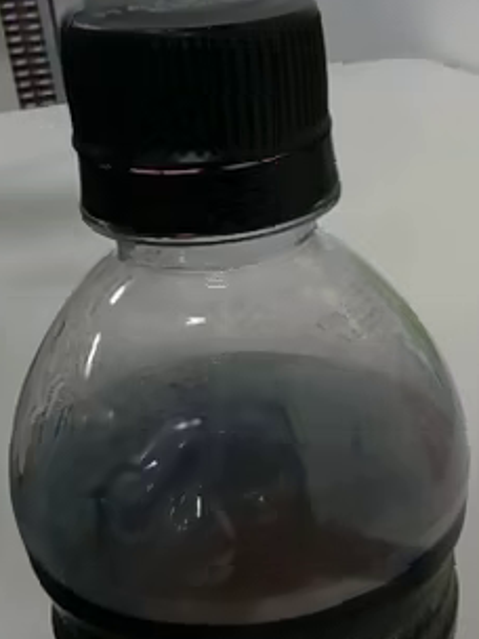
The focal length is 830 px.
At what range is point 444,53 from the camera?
38.44 inches

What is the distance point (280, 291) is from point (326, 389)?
0.013 meters

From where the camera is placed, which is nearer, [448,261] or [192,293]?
[192,293]

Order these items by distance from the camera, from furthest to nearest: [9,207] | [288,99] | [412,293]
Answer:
[9,207]
[412,293]
[288,99]

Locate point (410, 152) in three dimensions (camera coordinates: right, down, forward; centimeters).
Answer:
(13.9, -13.4, 68.6)

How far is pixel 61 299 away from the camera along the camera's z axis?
47.5cm

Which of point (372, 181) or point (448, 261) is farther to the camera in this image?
point (372, 181)

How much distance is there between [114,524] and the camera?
0.332 ft

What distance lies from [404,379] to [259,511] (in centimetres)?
2.6

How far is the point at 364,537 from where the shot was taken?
102 millimetres

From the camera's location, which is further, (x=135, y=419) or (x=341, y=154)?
(x=341, y=154)

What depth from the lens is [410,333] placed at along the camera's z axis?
0.376 ft

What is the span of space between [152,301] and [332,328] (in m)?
0.022

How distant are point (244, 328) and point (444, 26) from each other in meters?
0.955

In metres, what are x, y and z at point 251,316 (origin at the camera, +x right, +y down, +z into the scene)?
(0.001, 0.000, 0.101)

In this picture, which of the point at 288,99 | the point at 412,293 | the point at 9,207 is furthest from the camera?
the point at 9,207

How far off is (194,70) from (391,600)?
0.069 meters

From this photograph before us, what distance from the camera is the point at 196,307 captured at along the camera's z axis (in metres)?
0.100

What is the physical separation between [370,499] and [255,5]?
60mm

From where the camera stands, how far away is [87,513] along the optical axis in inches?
4.05

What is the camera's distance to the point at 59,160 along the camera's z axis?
0.722m

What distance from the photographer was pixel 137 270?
4.06 inches

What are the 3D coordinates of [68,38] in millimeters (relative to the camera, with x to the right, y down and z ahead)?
(-18, -30, 94)
